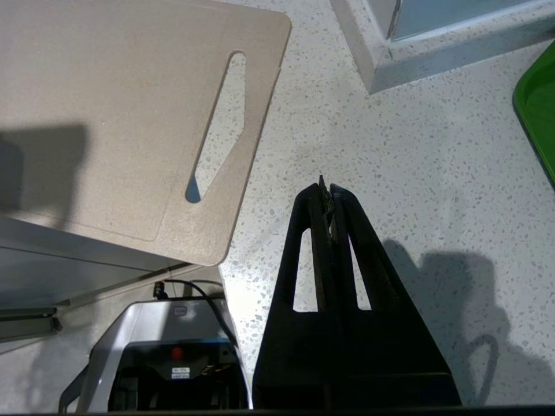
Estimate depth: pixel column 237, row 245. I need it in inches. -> 11.8 in.
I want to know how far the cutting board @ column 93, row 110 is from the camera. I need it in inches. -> 12.4 in.
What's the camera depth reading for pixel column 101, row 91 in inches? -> 12.5 in.
